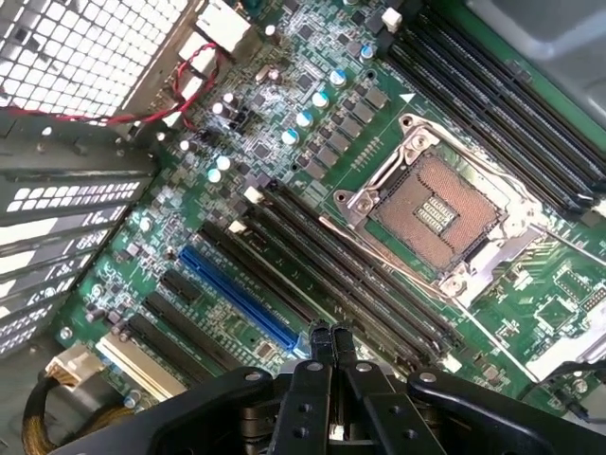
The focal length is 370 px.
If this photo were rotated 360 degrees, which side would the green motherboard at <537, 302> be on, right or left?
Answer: right
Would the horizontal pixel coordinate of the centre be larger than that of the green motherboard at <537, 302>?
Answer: no
